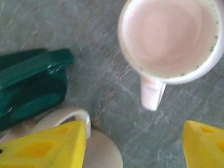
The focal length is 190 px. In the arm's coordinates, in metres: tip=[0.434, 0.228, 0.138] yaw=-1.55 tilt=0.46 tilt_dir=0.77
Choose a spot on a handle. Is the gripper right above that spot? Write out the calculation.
Handle: pixel (151, 92)
Going straight down, the gripper lands at: (152, 104)
Offset right in the image: about 0.001 m
Offset up in the image: about 0.010 m
Image right, in the arm's axes = (cos(yaw), sin(yaw)) = (cos(-1.55), sin(-1.55)) = (0.021, -1.000)
Image up, in the arm's axes = (-sin(yaw), cos(yaw)) = (1.000, 0.021)
Move = offset right * image right + offset up * image up = 0.001 * (0.021, -1.000) + 0.010 * (1.000, 0.021) = (0.010, -0.001) m
Target = tip + move = (0.434, 0.228) + (0.010, -0.001) = (0.444, 0.227) m
Length of the move = sqrt(0.010^2 + (-0.001)^2) = 0.010 m
Lined up (within 0.02 m)? 0.010 < 0.02, so yes
